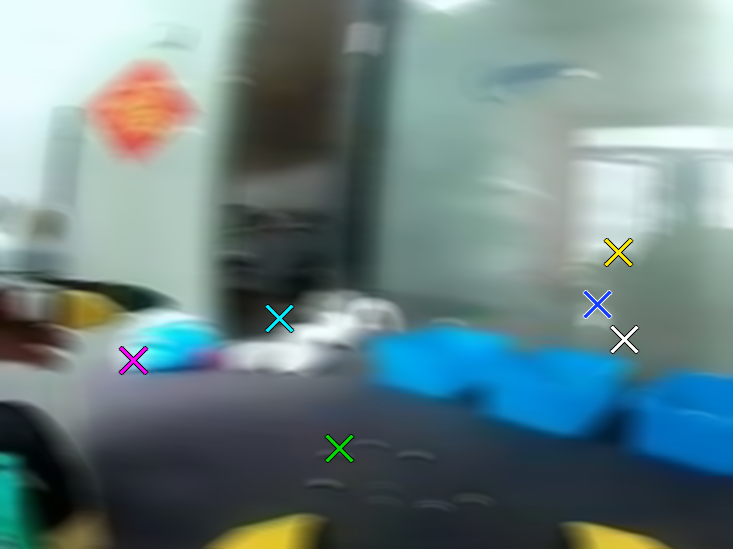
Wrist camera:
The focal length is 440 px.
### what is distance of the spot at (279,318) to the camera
roughly 1562 mm

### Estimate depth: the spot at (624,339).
roughly 607 mm

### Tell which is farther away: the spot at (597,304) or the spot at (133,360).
the spot at (597,304)

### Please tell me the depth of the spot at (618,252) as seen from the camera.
roughly 614 mm

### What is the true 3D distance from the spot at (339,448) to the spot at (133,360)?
roughly 369 mm

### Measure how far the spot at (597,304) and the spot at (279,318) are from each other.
roughly 1157 mm

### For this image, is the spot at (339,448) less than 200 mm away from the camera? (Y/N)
N

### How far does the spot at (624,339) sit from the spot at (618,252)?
roughly 143 mm

